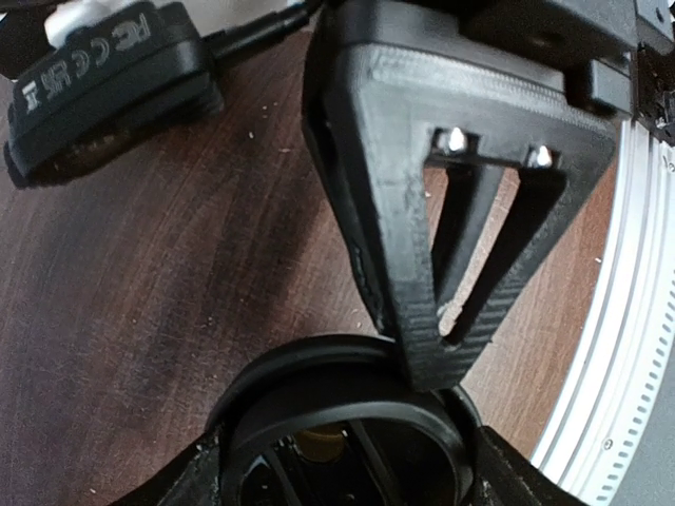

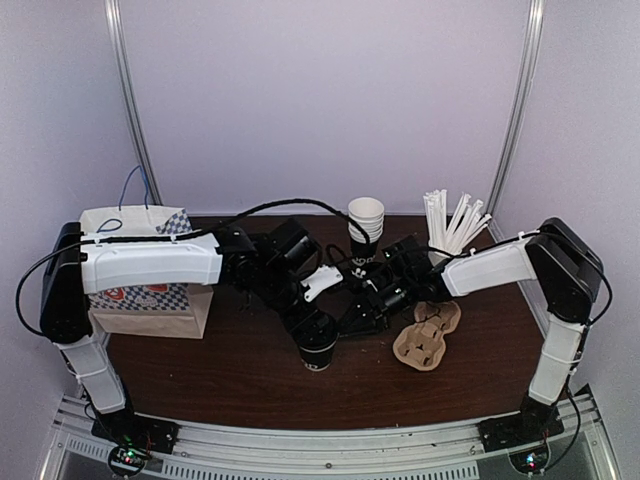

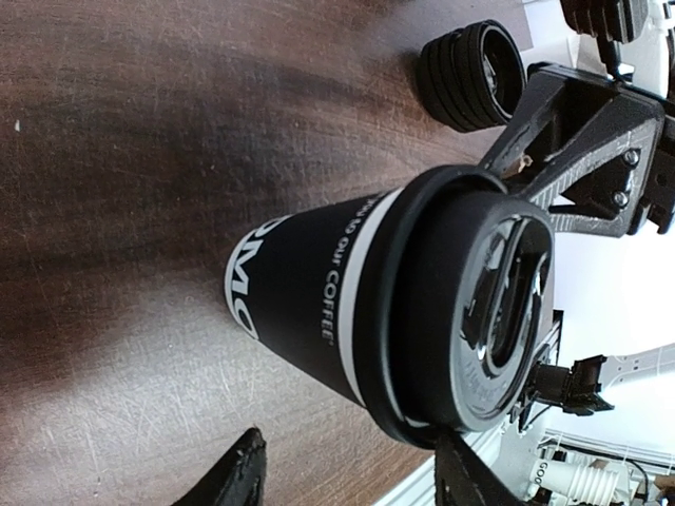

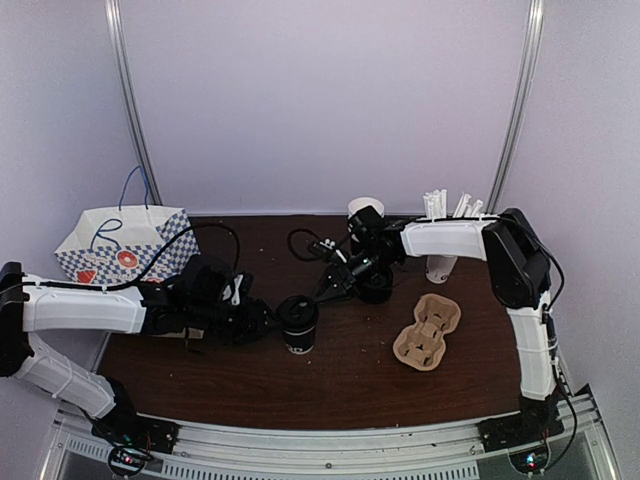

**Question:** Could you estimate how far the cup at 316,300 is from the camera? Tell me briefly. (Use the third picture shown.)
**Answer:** Depth: 9.3 cm.

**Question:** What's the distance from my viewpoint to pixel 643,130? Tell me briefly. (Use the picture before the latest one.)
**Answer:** About 9.9 cm from the camera.

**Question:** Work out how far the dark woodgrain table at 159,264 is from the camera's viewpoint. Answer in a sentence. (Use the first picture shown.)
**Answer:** It's about 20.0 cm away.

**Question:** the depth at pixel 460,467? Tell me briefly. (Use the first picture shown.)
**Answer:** Approximately 8.5 cm.

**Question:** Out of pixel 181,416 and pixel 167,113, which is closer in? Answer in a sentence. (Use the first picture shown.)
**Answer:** It looks like pixel 167,113 is nearer.

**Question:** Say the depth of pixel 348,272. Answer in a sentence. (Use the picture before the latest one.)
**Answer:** I'd say 8.4 cm.

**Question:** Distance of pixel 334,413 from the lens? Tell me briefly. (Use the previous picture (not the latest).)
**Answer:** Somewhere near 22.0 cm.

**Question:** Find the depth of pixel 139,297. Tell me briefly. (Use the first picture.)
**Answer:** Maybe 19.7 cm.

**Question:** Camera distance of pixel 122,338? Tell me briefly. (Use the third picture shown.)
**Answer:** Close to 13.0 cm.

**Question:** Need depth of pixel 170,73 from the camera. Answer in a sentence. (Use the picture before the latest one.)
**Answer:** It's 13.5 cm away.

